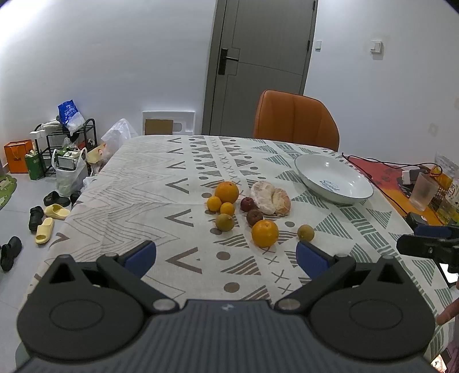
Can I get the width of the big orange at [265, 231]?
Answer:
To fit around the big orange at [265, 231], the fingers should spread 0.04 metres.
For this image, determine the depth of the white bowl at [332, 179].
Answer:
The camera sees the white bowl at [332, 179] at a depth of 0.50 metres.
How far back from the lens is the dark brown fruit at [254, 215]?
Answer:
From the viewpoint of this photo, the dark brown fruit at [254, 215] is 0.32 metres away.
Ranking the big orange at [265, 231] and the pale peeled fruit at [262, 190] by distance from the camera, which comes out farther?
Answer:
Looking at the big orange at [265, 231] and the pale peeled fruit at [262, 190], the one further back is the pale peeled fruit.
